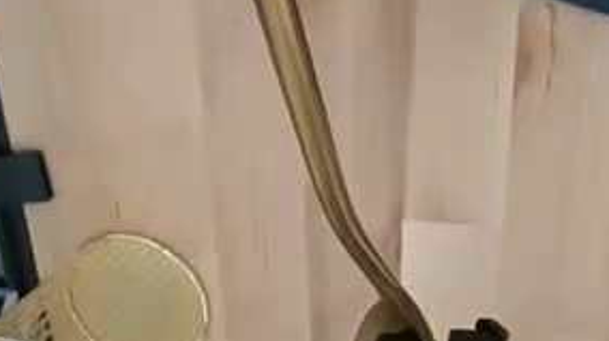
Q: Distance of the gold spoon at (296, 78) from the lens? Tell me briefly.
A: 0.102 meters or so.
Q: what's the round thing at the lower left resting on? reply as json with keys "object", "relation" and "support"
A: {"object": "round gold mesh container", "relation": "on", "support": "light wooden surface"}
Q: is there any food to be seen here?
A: no, none in view
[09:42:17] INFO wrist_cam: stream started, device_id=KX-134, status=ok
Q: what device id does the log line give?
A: the device id is KX-134.
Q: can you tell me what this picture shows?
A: a close view of a gold spoon over a light wooden surface, with a round gold mesh container at the lower left and some black parts at the edges.
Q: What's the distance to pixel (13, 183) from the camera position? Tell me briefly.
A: I'd say 0.360 meters.
